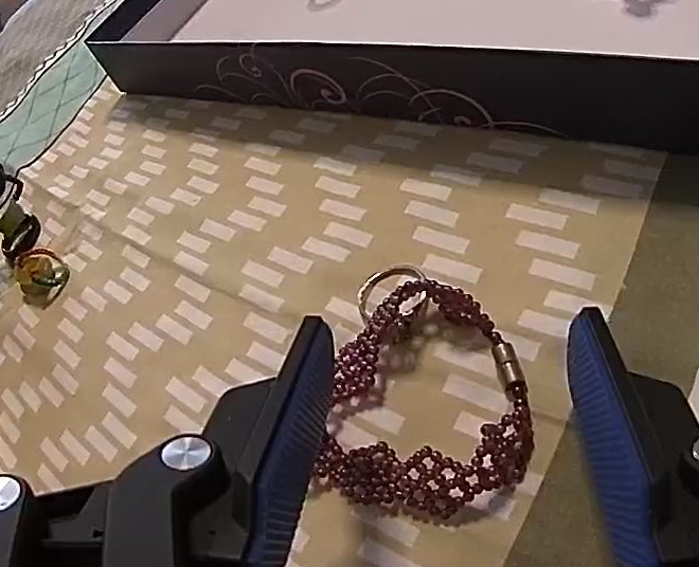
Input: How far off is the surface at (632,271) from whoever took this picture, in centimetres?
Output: About 13.8 cm
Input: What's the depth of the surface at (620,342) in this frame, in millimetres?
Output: About 131 mm
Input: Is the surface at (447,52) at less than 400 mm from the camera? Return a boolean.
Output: True
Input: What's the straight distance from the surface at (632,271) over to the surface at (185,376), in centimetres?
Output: About 12.1 cm
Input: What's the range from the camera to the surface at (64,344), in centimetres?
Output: About 21.0 cm
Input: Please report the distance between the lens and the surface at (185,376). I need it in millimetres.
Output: About 180 mm
